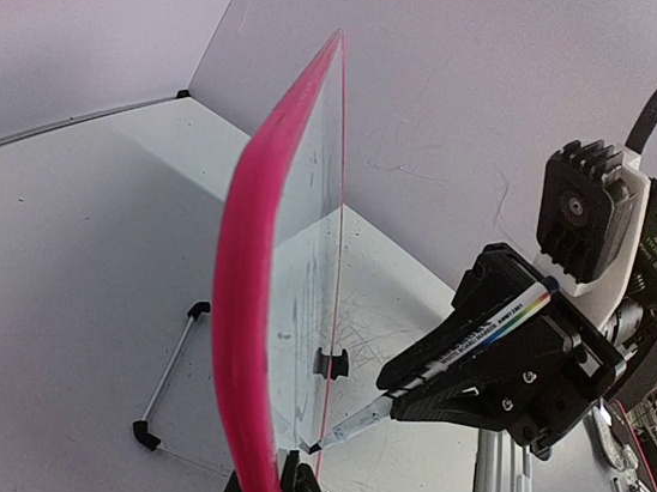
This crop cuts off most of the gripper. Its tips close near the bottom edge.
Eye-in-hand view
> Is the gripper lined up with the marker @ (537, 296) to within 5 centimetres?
no
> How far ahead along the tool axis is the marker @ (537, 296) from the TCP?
About 74 millimetres.
